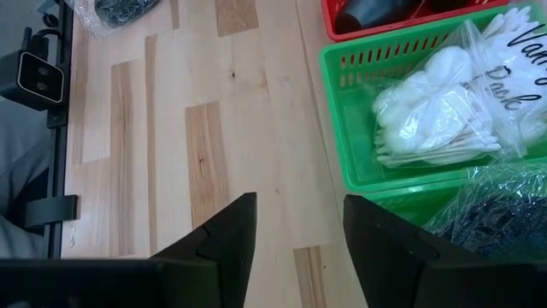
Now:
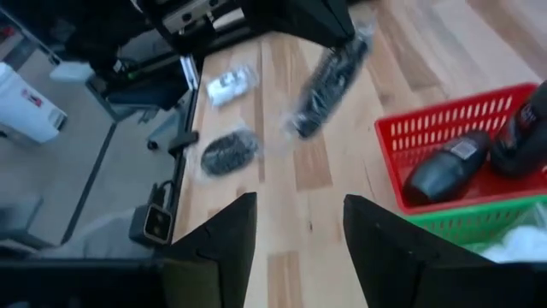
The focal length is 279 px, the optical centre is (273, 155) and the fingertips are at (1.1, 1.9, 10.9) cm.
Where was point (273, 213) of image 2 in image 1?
[192, 65]
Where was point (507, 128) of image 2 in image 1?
out of view
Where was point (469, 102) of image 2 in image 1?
out of view
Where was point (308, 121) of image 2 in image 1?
out of view
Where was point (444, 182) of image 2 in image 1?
[379, 11]
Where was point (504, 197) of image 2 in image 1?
[439, 16]
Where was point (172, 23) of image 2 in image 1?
out of view
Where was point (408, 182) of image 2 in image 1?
[340, 11]
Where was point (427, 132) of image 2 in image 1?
out of view
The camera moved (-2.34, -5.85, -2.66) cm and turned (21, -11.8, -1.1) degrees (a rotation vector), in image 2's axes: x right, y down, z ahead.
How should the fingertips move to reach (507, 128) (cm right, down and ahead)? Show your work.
Match in image 1: out of view, so can't triangulate
Estimated depth ≈ 24.3 cm
Right of the camera ≈ 20.7 cm
Down from the camera ≈ -2.3 cm
Offset = (right, down, depth) - fingertips = (20.7, -2.3, 24.3) - (1.1, 1.9, 10.9) = (19.6, -4.2, 13.4) cm
Between the fingers? no
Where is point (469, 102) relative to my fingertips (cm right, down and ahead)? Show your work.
Match in image 1: out of view, so can't triangulate
Estimated depth ≈ 28.3 cm
Right of the camera ≈ 20.2 cm
Down from the camera ≈ -5.5 cm
Offset = (right, down, depth) - fingertips = (20.2, -5.5, 28.3) - (1.1, 1.9, 10.9) = (19.1, -7.4, 17.4) cm
Between the fingers? no
